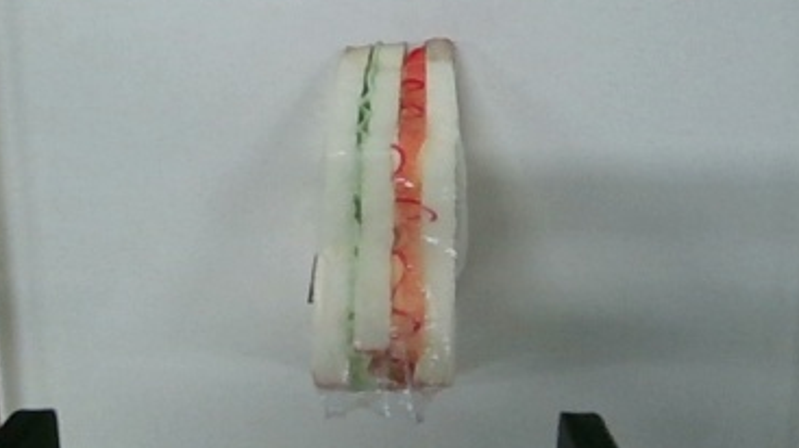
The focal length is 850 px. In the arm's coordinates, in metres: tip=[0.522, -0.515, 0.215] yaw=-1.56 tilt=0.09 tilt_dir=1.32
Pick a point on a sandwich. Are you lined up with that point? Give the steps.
Sandwich: at (390, 220)
Spot straight below the gripper: (373, 247)
Error right in the picture ≈ 0.006 m
Error up in the picture ≈ 0.008 m
Picture right, in the arm's axes = (cos(yaw), sin(yaw)) = (cos(-1.56), sin(-1.56)) = (0.011, -1.000)
Picture up, in the arm's axes = (-sin(yaw), cos(yaw)) = (1.000, 0.011)
Move = error right × picture right + error up × picture up = 0.006 × (0.011, -1.000) + 0.008 × (1.000, 0.011) = (0.008, -0.006) m
New position = tip + move = (0.522, -0.515) + (0.008, -0.006) = (0.530, -0.521) m
Length of the move = √(0.008² + (-0.006)²) = 0.010 m
Lined up (within 0.02 m)? 0.010 < 0.02, so yes
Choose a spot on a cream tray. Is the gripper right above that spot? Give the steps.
Cream tray: at (656, 162)
Spot straight below the gripper: (373, 247)
Error right in the picture ≈ 0.115 m
Error up in the picture ≈ 0.019 m
Picture right, in the arm's axes = (cos(yaw), sin(yaw)) = (cos(-1.56), sin(-1.56)) = (0.011, -1.000)
Picture up, in the arm's axes = (-sin(yaw), cos(yaw)) = (1.000, 0.011)
Move = error right × picture right + error up × picture up = 0.115 × (0.011, -1.000) + 0.019 × (1.000, 0.011) = (0.020, -0.115) m
New position = tip + move = (0.522, -0.515) + (0.020, -0.115) = (0.542, -0.630) m
Length of the move = √(0.020² + (-0.115)²) = 0.117 m
Lined up (within 0.02 m)? 0.117 ≥ 0.02, so no
